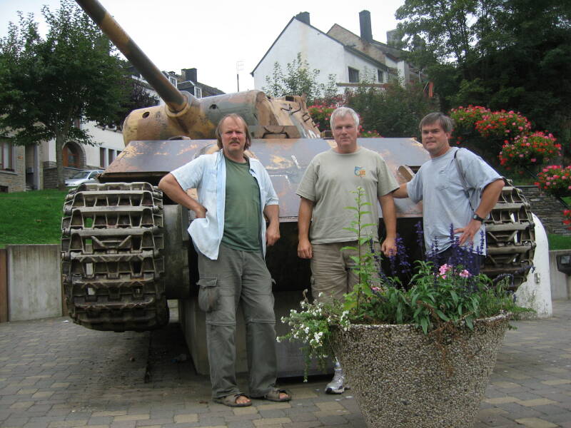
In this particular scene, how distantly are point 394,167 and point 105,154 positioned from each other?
35133 mm

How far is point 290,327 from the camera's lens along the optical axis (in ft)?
16.7

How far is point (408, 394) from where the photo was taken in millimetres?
2895

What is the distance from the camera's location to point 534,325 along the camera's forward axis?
754cm

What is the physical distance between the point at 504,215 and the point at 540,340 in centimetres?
251

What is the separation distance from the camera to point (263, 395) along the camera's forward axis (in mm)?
4203

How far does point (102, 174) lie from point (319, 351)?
106 inches

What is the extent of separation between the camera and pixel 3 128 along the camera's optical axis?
21.0 meters

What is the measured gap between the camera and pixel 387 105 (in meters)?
25.5

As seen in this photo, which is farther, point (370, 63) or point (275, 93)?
point (370, 63)

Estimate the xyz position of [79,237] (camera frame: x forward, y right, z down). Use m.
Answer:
(3.81, -1.25, 0.15)

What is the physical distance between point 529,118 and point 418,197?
22.7m

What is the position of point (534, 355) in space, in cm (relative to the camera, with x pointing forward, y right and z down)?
(559, 223, 127)

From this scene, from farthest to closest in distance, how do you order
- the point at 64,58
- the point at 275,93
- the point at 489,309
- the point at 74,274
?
1. the point at 275,93
2. the point at 64,58
3. the point at 74,274
4. the point at 489,309

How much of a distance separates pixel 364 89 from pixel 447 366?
24959 mm

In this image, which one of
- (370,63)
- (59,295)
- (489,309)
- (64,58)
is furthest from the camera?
(370,63)

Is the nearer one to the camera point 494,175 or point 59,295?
point 494,175

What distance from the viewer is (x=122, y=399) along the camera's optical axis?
14.4 ft

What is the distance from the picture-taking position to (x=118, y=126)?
98.0ft

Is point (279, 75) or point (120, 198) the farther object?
point (279, 75)

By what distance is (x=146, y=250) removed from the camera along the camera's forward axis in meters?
3.83

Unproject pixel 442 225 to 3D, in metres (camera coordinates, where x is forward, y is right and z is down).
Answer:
(4.07, 1.02, 0.07)

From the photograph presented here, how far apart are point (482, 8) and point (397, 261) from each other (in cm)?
2437
